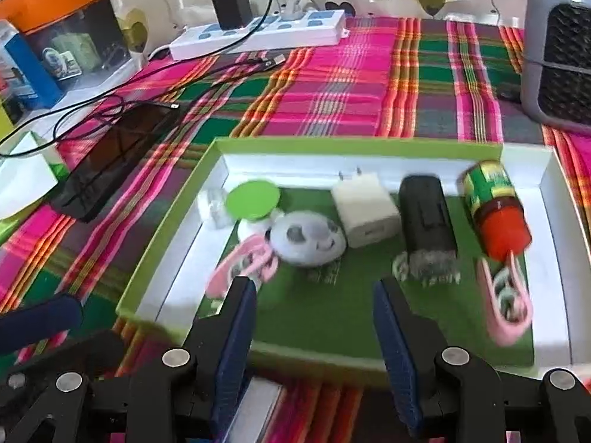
Input: For someone standing in front of the camera and facing it, is the black block near column 427, row 221 to their right or left?
Output: left
Input: If the image were mirrored left to right before planning, on which side, left or right, would the grey fan heater appear?
Output: left
Input: After a horizontal mirror of the image, is the grey fan heater found to the right or left of the green disc?
Output: left
Input: Panning which way, left or right, would carry the red cap near column 505, row 233 out of view before it ever reaches the centre?
Output: left
Input: Suppose a toss meant for the white plug adapter hit the white power strip instead. Did it go wide to the left or right of the target, as seen by the camera?
Output: left
Input: Would the green disc have to move rightward in the image to sit directly above or below the black block near column 427, row 221?
Output: yes
